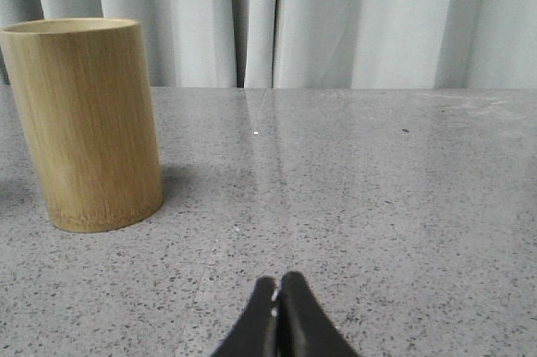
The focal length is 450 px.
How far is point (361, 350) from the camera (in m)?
0.211
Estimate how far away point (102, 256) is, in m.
0.279
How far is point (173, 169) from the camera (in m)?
0.402
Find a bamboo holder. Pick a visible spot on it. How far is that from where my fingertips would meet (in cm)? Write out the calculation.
Where the fingertips would meet: pixel (290, 309), depth ≈ 11.7 cm
Bamboo holder: pixel (83, 123), depth ≈ 27.0 cm
Ahead = object depth − fingertip depth = 27.0 − 11.7 = 15.3 cm
Right of the fingertips ≈ -11.8 cm
Down from the fingertips ≈ -6.8 cm
Total distance = √(ahead² + right² + down²) = √(15.3² + (-11.8)² + (-6.8)²) = 20.5 cm
